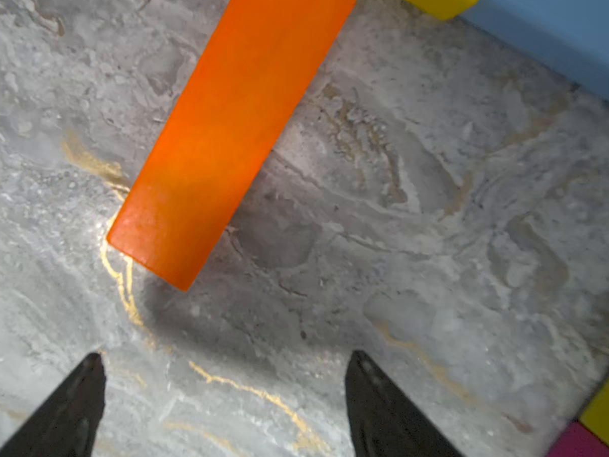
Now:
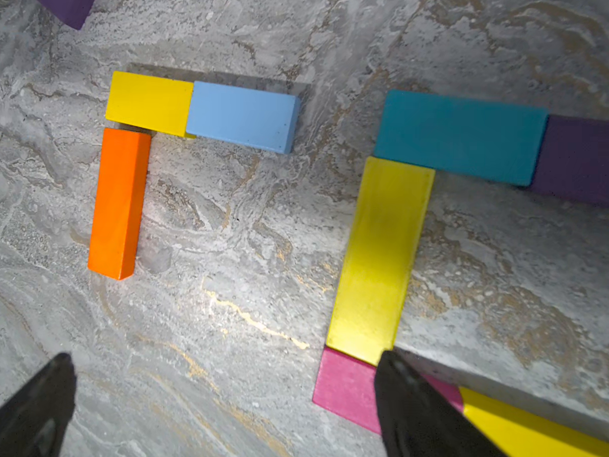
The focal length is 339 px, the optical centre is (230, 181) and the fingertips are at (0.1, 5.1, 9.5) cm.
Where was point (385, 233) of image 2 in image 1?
out of view
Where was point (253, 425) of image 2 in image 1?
out of view
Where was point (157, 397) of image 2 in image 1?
out of view
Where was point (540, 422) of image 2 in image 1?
out of view
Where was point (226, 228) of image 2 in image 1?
[451, 217]
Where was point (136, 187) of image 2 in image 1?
[302, 86]
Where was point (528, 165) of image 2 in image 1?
out of view
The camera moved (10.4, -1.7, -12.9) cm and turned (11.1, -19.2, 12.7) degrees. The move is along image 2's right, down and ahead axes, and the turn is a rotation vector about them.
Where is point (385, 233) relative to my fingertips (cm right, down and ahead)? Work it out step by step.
Match in image 1: out of view, so can't triangulate
Depth by eye ≈ 15.7 cm
Right of the camera ≈ 7.2 cm
Down from the camera ≈ 2.2 cm
From the fingertips = (right, down, depth) − fingertips = (7.2, 2.2, 15.7) − (0.1, 5.1, 9.5) = (7.1, -2.9, 6.2) cm
Between the fingers? no
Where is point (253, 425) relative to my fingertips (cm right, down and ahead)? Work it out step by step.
Match in image 1: out of view, so can't triangulate
Depth by eye ≈ 19.6 cm
Right of the camera ≈ 1.4 cm
Down from the camera ≈ 13.2 cm
From the fingertips = (right, down, depth) − fingertips = (1.4, 13.2, 19.6) − (0.1, 5.1, 9.5) = (1.3, 8.1, 10.1) cm
Between the fingers? no
